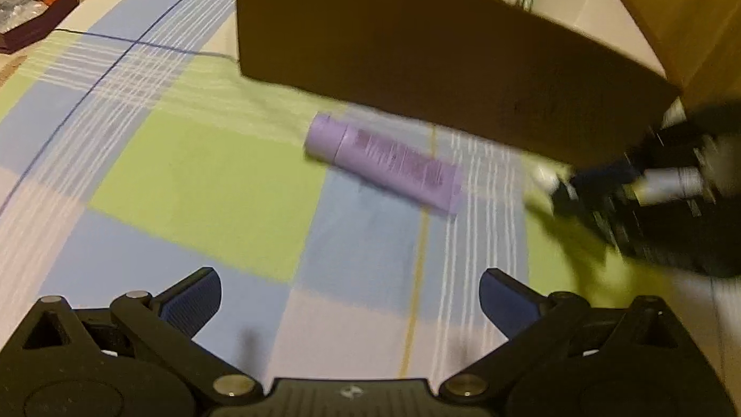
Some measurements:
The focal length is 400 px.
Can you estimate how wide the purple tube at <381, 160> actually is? 3.2 cm.
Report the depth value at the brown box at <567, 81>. 24.2 cm.
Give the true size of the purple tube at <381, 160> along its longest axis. 11.3 cm.
